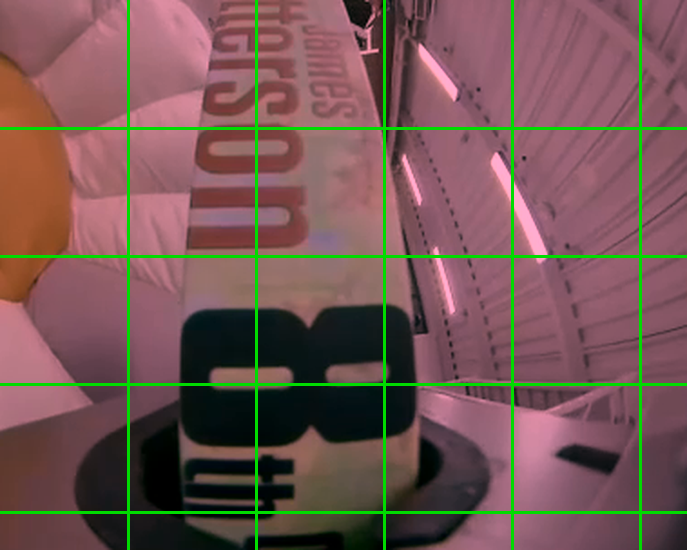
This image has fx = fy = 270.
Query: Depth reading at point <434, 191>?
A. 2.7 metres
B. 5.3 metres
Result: B.
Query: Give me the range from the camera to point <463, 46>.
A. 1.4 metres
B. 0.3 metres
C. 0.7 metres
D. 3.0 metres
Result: D.
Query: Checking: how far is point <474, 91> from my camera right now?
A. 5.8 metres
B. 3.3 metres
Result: B.
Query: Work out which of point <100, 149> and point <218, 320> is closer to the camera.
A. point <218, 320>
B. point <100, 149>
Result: A.
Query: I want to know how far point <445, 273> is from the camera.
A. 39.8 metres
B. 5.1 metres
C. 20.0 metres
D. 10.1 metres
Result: B.
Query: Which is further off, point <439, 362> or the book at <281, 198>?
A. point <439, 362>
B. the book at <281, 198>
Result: A.
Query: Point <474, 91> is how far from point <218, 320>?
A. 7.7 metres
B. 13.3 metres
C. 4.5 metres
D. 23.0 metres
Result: C.
